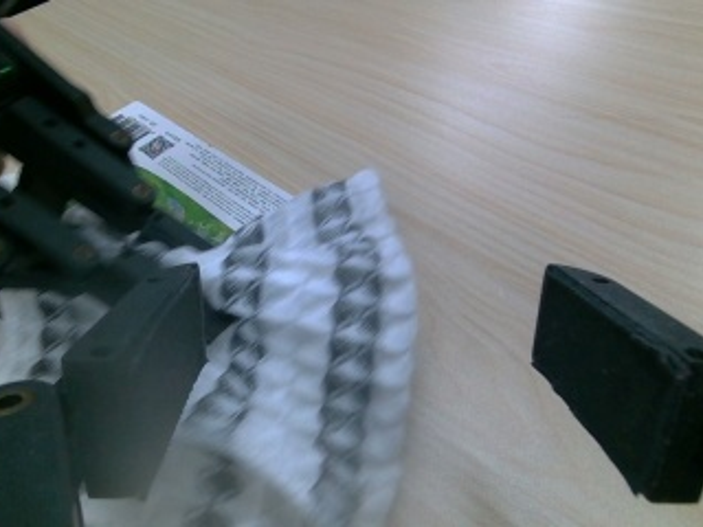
From the lens, point (359,55) is about 0.308m away.
For point (130,80) versus point (106,422), the deeper object is point (130,80).
The camera's distance to point (620,139) comes out to 0.233m.
As for point (603,471) and point (695,249), the farther away is point (695,249).
The distance between the lens and point (596,363) is 0.081m.
